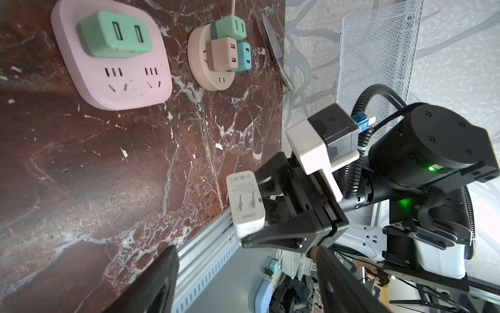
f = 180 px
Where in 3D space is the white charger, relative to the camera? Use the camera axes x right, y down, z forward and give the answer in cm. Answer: (-0.3, 4.0, 17.3)
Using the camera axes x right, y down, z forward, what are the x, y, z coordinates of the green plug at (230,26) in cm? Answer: (-3.0, -18.9, 27.4)
